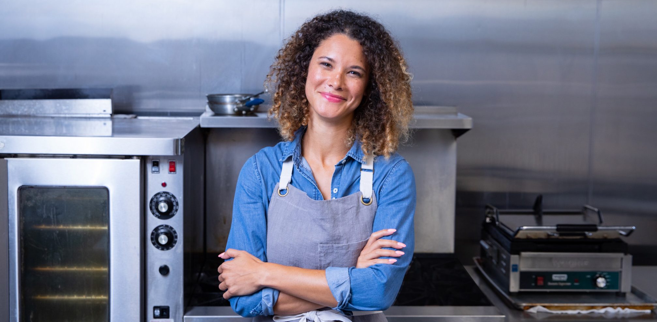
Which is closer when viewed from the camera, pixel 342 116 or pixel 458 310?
pixel 342 116

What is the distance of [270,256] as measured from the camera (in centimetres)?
127

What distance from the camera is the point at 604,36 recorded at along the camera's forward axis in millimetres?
2359

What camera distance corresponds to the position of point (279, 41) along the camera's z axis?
7.48 ft

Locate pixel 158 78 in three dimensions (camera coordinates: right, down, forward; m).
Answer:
(-0.69, -0.33, 2.26)

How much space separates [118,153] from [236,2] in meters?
0.98

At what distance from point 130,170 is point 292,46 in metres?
0.58

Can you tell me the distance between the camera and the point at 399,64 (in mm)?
1329

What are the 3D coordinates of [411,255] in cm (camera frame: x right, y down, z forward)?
(18, 21, 124)

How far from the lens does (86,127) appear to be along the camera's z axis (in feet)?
5.92

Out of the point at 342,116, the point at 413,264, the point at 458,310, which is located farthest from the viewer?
the point at 413,264

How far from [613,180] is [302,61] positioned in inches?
67.1

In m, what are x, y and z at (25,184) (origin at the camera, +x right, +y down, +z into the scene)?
(-0.84, 0.07, 1.56)

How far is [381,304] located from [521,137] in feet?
4.78

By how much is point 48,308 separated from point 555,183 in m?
1.97

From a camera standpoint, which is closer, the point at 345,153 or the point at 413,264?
the point at 345,153

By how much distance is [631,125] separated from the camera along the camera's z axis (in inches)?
94.8

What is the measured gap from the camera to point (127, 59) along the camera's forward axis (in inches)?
89.0

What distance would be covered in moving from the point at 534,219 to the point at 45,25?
2.04 metres

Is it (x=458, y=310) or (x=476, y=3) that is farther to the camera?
(x=476, y=3)

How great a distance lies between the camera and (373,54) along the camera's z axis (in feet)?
4.17

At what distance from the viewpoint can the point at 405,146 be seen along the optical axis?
7.20 feet

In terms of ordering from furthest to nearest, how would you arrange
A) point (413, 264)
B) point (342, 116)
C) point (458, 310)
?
point (413, 264) → point (458, 310) → point (342, 116)
